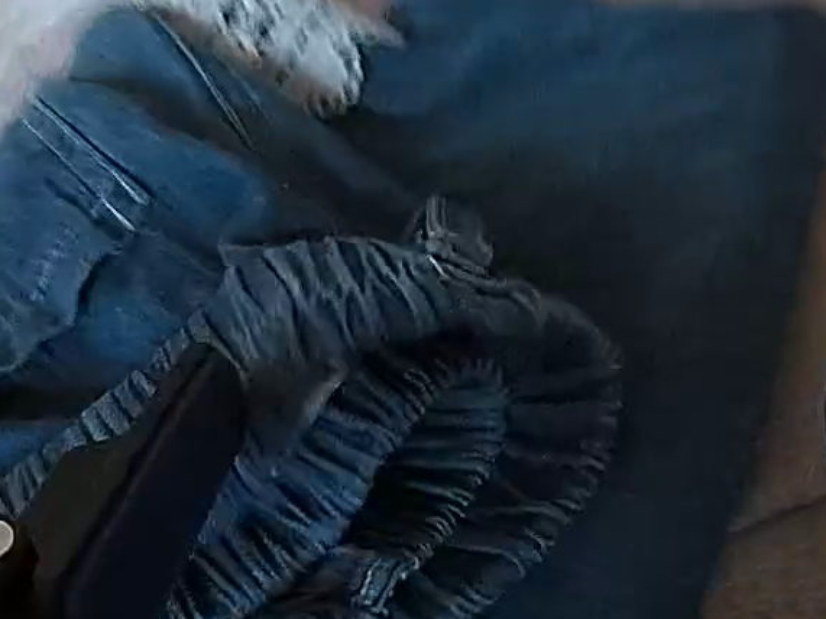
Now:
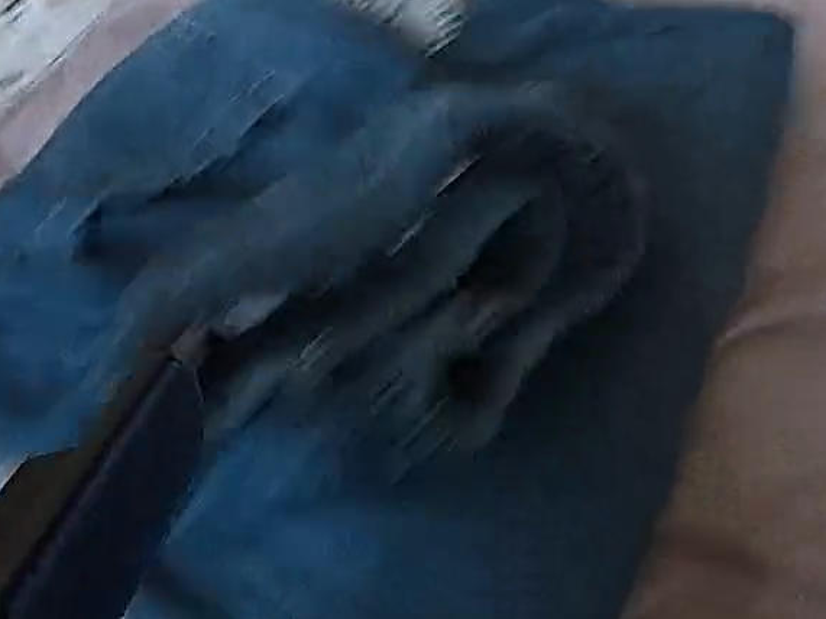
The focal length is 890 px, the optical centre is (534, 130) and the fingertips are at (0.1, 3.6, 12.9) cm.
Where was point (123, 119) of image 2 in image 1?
out of view
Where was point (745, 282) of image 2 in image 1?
[770, 429]
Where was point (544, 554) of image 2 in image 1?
out of view
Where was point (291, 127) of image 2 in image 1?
[134, 285]
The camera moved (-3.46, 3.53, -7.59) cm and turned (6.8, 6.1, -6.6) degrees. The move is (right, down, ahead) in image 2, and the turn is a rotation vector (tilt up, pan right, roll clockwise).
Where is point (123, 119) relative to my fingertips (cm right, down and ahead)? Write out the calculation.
Same point in image 1: out of view, so can't triangulate
Depth ≈ 22.3 cm
Right of the camera ≈ -11.1 cm
Down from the camera ≈ -0.3 cm
Offset = (right, down, depth) − fingertips = (-11.1, -0.3, 22.3) − (0.1, 3.6, 12.9) = (-11.2, -3.9, 9.4) cm
If I closed now, would that point be between the fingertips? no
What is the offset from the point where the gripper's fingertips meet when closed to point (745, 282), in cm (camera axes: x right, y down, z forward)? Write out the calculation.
Same point in image 1: (770, 429)
Lens distortion: noticeable, but triangulation still works here
Without the rotation = (770, 429) rotated by (-6.8, -6.1, 6.6) degrees = (637, 565)
Disparity in y = 565 − 282 = 283 px
Pixels from centre = 565 − 130 = 435 px
Depth = (focal length × move down − pixels from centre × move ahead) ÷ disparity = (890 × 3.53 − 435 × (-7.59)) ÷ 283 = (3141.7 − (-3301.65)) ÷ 283 = 6443.35 ÷ 283 = 22.8 cm
Right of the camera ≈ 5.6 cm
Down from the camera ≈ 4.0 cm
Offset = (right, down, depth) − fingertips = (5.6, 4.0, 22.8) − (0.1, 3.6, 12.9) = (5.5, 0.4, 9.9) cm
If I closed now, would that point be between the fingertips? no
